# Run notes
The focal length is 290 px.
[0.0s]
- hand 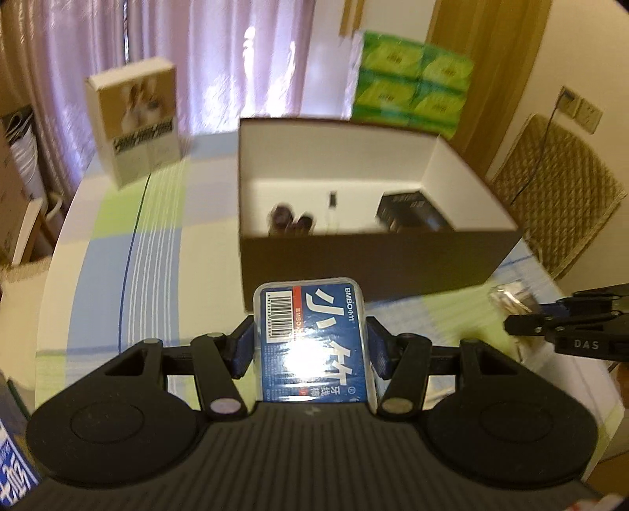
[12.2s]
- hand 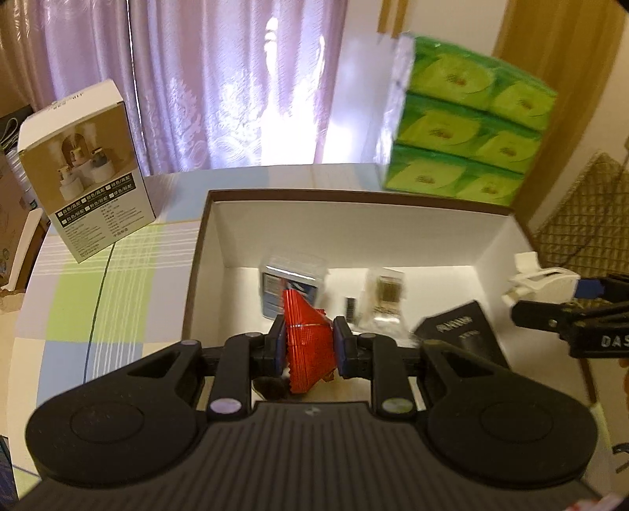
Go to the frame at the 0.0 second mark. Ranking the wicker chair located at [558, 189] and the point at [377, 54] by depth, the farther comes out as the wicker chair located at [558, 189].
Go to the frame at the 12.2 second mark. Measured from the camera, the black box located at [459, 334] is 10.3 inches away.
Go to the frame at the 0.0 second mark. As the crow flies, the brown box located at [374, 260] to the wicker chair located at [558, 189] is 32.5 inches.
